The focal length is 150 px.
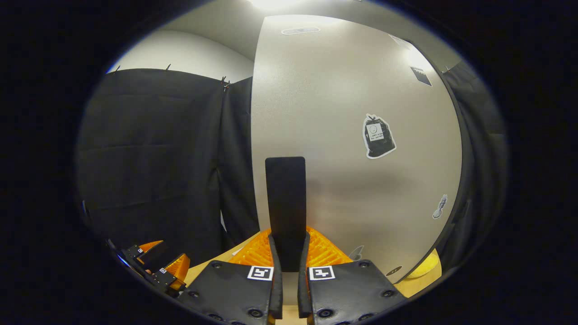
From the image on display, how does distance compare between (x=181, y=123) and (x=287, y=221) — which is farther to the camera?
(x=181, y=123)

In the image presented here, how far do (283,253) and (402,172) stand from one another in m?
0.172

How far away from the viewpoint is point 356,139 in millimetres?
154

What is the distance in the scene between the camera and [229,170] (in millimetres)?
641

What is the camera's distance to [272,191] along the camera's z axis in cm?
11.9

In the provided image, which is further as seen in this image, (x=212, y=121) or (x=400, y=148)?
(x=212, y=121)

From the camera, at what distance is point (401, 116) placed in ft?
0.437

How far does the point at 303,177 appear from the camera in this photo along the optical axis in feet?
0.381

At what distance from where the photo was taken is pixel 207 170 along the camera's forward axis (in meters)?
0.649

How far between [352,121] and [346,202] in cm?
11.0

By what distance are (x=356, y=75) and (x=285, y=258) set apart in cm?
26.1

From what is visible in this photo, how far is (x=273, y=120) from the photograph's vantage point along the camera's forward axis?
170 millimetres

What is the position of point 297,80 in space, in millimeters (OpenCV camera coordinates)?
(10, -126, 157)

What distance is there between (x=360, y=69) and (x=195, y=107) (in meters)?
0.765

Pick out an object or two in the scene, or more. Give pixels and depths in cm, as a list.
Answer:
- handle (285, 203): 11.9 cm
- door (352, 158): 15.6 cm

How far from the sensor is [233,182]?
0.642m

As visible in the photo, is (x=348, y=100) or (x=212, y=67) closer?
(x=348, y=100)

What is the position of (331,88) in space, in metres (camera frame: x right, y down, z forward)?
(0.052, -0.112, 0.153)
